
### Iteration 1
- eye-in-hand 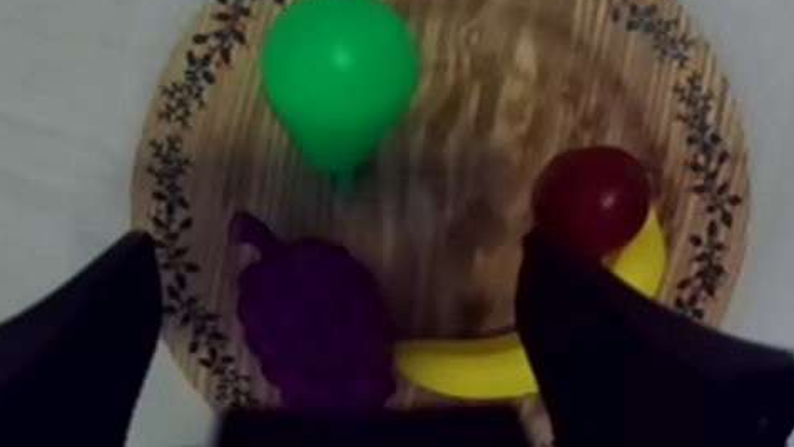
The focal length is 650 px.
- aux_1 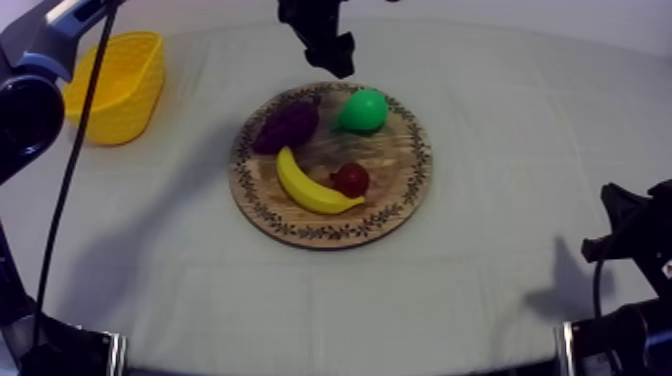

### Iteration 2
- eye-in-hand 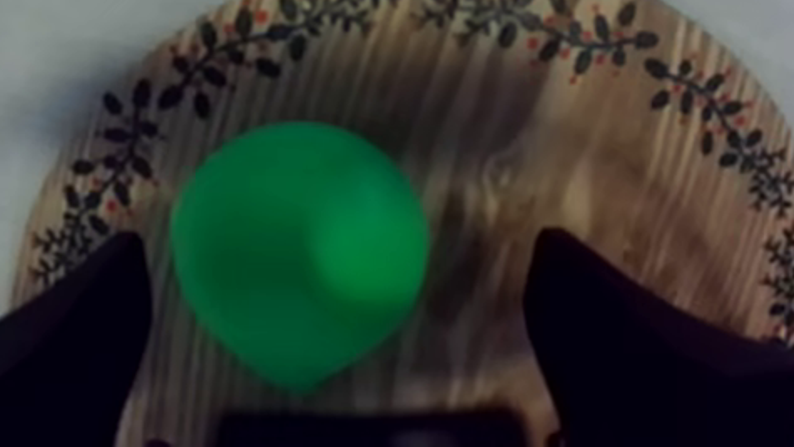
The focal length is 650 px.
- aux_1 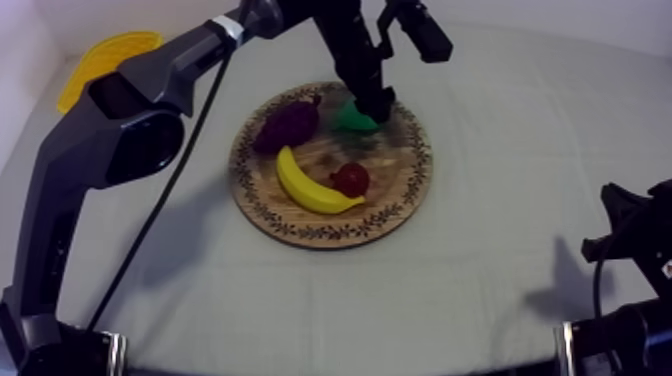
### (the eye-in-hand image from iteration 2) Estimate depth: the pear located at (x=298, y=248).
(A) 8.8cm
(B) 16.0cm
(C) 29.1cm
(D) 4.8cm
B

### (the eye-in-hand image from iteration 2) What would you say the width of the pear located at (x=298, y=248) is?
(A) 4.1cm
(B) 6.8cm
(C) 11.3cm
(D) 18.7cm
B

